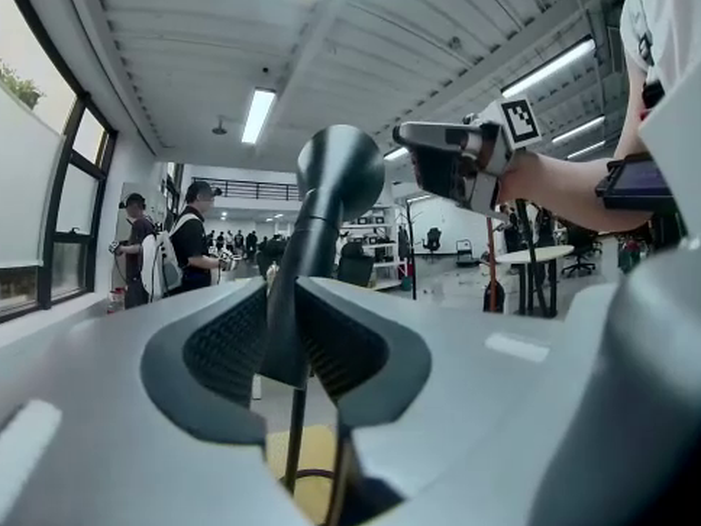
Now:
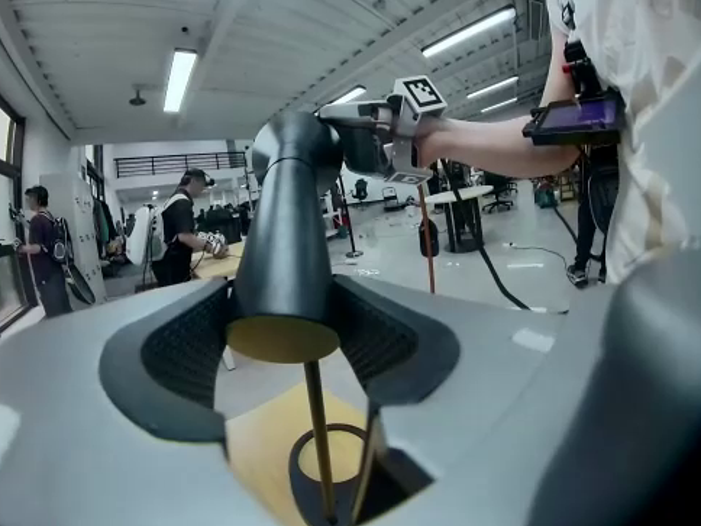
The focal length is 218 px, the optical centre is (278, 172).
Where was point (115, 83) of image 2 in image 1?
[200, 112]
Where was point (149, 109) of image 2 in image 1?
[229, 138]
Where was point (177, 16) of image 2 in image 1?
[258, 57]
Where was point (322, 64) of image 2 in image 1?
[398, 105]
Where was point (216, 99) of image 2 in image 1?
[291, 134]
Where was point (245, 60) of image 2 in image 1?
[321, 99]
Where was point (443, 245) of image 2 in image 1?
[512, 307]
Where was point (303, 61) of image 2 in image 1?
[378, 102]
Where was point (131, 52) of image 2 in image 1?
[216, 87]
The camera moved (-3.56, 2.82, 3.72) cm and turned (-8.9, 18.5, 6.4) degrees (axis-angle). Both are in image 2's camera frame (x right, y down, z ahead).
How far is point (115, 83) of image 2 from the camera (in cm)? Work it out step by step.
Same point in image 1: (200, 112)
Lens distortion: too large to triangulate
Depth ≈ 222.1 cm
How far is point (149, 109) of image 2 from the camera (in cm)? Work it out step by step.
Same point in image 1: (229, 138)
Lens distortion: too large to triangulate
Depth ≈ 302.4 cm
